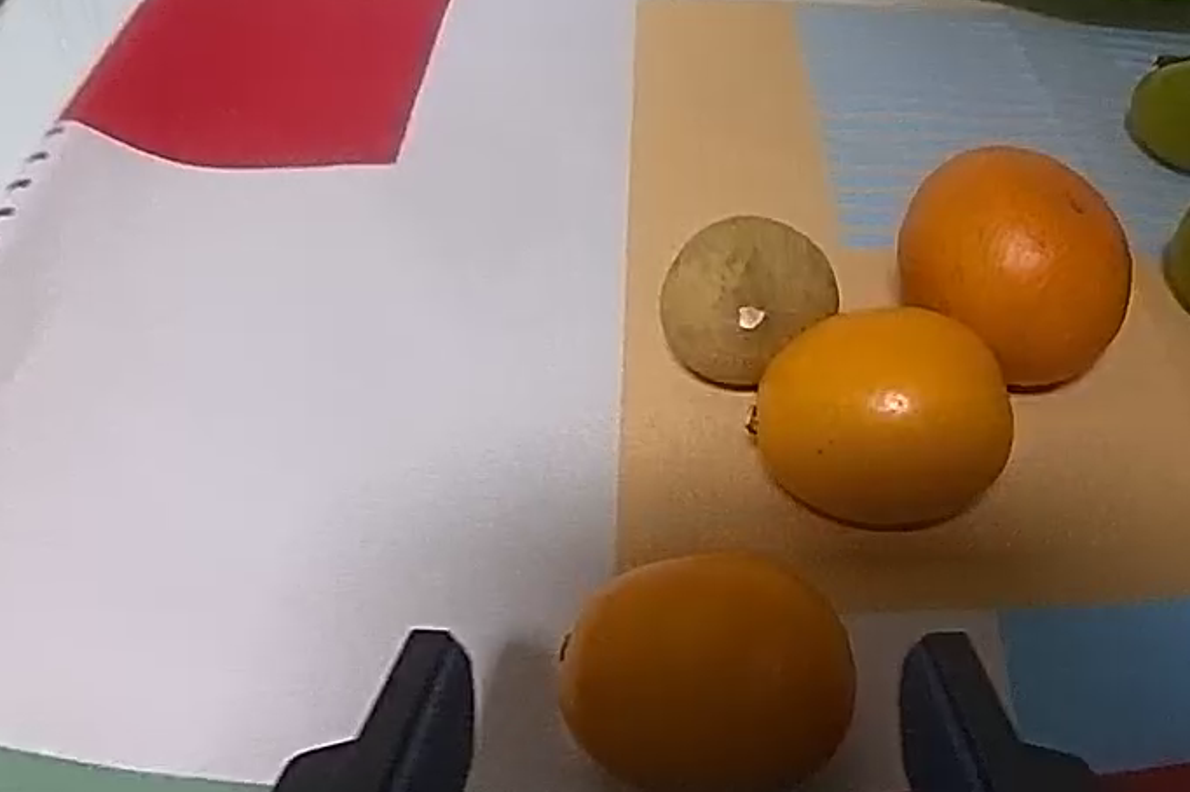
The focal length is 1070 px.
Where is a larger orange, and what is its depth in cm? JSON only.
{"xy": [1012, 243], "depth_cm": 16.2}
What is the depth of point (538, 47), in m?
0.25
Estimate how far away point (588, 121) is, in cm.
23.1
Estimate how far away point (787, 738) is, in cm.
11.8
